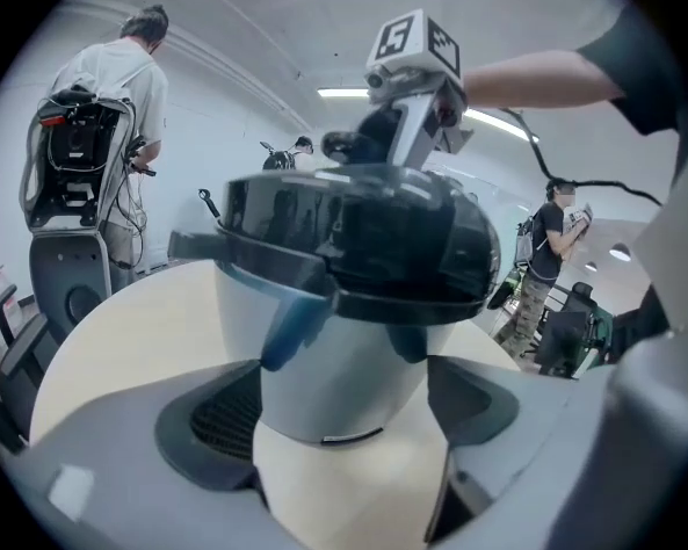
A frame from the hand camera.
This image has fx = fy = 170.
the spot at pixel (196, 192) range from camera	7 ft
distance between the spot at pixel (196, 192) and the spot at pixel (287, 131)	8 ft
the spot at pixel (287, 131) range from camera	11 ft
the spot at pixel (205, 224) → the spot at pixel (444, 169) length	14 ft
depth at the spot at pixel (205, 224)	8 ft
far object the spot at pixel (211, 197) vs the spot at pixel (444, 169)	the spot at pixel (444, 169)
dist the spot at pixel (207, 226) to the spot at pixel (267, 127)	8 ft
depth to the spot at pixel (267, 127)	9 ft
